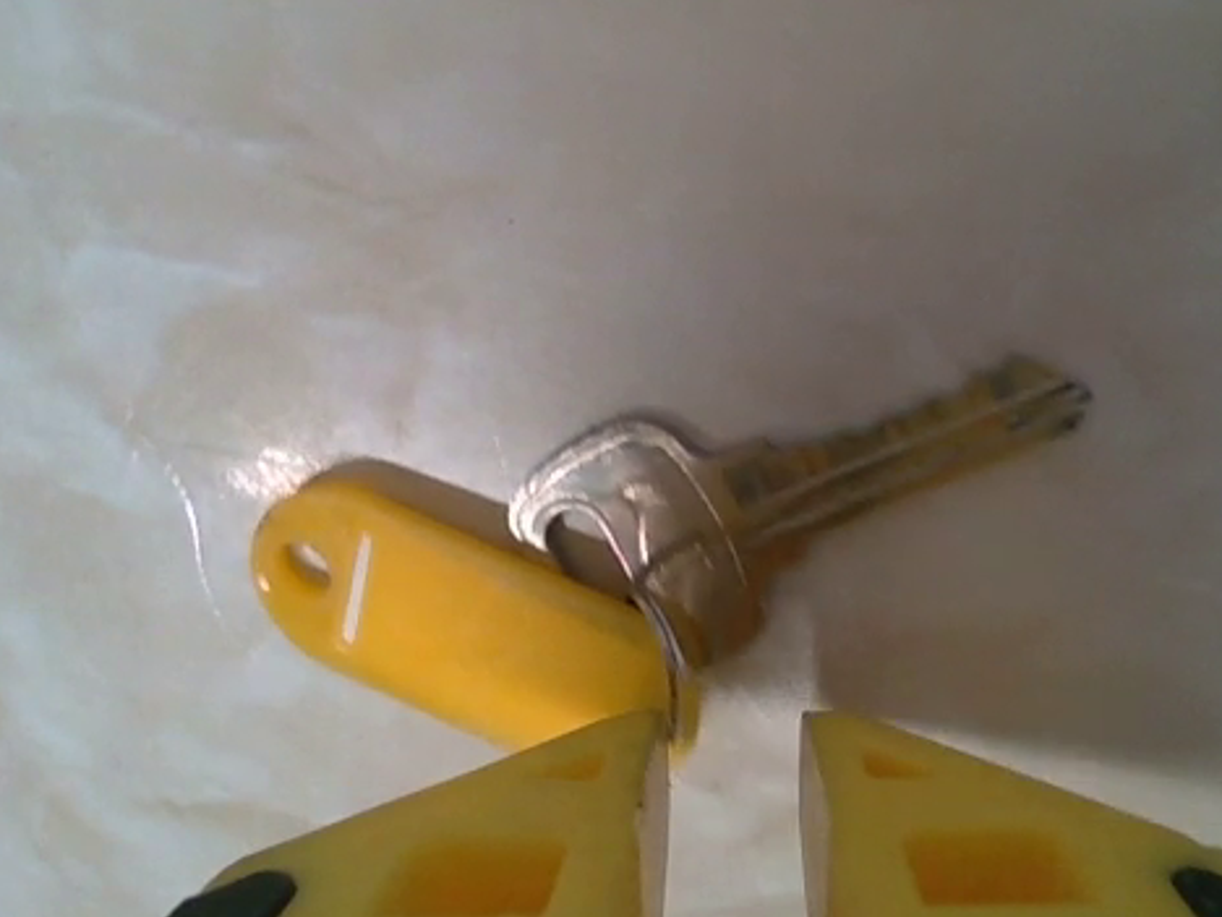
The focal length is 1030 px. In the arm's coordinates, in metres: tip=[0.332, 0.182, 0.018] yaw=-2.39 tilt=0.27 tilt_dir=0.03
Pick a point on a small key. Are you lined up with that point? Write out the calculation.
Small key: at (695, 526)
Spot straight below the gripper: (754, 702)
Gap right in the picture ≈ -0.006 m
Gap up in the picture ≈ 0.018 m
Picture right, in the arm's axes = (cos(yaw), sin(yaw)) = (cos(-2.39), sin(-2.39)) = (-0.731, -0.683)
Picture up, in the arm's axes = (-sin(yaw), cos(yaw)) = (0.683, -0.731)
Move = gap right × picture right + gap up × picture up = -0.006 × (-0.731, -0.683) + 0.018 × (0.683, -0.731) = (0.017, -0.009) m
Target = tip + move = (0.332, 0.182) + (0.017, -0.009) = (0.349, 0.173) m
Length of the move = √(0.017² + (-0.009)²) = 0.019 m
Lined up (within 0.02 m)? 0.019 < 0.02, so yes
